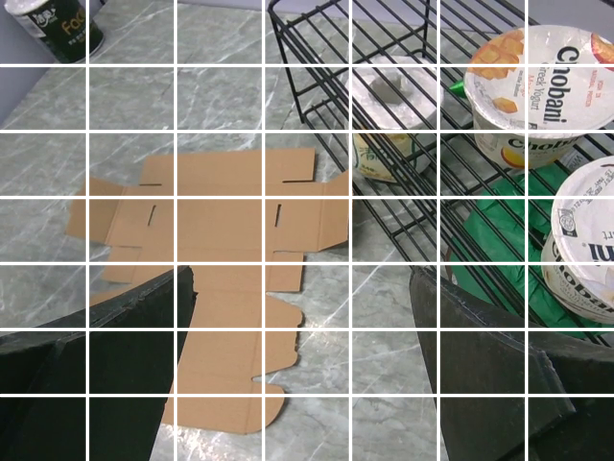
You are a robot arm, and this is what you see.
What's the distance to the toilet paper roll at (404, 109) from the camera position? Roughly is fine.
Approximately 36 cm
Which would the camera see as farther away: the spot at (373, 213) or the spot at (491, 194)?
The spot at (373, 213)
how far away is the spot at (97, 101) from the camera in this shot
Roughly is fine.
Approximately 62 cm
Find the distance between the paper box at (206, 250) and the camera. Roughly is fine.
Approximately 46 cm
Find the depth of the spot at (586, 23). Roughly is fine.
Approximately 48 cm
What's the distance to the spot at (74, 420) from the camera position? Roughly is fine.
Approximately 8 cm
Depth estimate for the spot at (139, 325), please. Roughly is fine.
Approximately 10 cm
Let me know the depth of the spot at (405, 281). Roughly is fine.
Approximately 40 cm
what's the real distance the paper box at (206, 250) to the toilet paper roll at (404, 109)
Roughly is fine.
Approximately 28 cm
